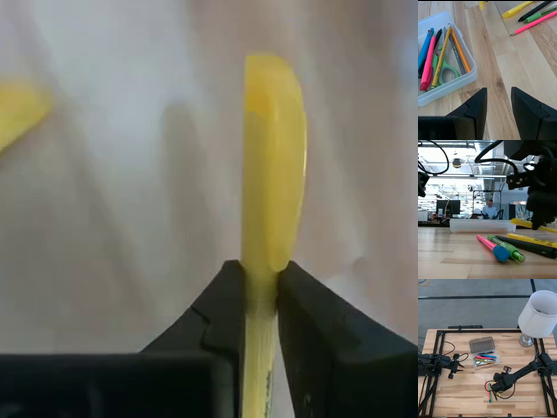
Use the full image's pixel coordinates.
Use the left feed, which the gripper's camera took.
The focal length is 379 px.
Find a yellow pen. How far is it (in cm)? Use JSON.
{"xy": [272, 162], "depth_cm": 9.4}
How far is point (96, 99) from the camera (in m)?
0.11
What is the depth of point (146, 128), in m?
0.12
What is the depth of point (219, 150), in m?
0.12
